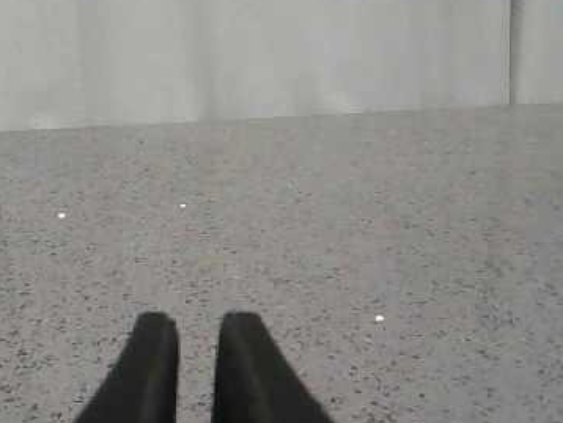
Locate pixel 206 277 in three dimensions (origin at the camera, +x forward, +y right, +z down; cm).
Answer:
(37.9, -3.6, 3.2)

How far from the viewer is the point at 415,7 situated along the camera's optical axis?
0.642 metres

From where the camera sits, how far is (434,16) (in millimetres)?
651

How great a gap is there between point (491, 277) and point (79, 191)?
0.255 m

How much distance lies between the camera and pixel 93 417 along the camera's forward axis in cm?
8.3

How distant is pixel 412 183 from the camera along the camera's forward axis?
499 millimetres

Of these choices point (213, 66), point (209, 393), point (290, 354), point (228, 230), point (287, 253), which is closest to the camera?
point (209, 393)

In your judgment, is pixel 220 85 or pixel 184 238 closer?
pixel 184 238

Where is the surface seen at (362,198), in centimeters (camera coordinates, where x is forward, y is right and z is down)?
(47.4, 4.8, -0.8)

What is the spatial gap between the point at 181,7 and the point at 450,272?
0.338 metres

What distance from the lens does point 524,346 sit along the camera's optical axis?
32.8 centimetres

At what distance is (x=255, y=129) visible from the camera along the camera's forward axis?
2.008 feet

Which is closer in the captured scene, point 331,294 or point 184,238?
point 331,294

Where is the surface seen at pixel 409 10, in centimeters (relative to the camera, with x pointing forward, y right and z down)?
(63.9, 10.4, -16.5)

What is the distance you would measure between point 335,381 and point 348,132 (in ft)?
1.059

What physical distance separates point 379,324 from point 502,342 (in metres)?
0.048

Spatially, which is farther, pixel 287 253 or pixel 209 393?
pixel 287 253

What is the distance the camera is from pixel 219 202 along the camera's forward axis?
470mm

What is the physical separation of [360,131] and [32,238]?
0.918 feet

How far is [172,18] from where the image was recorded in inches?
24.06

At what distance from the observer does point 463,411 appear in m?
0.289

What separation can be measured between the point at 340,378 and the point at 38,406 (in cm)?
11.3

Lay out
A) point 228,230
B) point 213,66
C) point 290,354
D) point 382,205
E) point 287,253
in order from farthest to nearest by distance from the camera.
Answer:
point 213,66 > point 382,205 > point 228,230 > point 287,253 > point 290,354
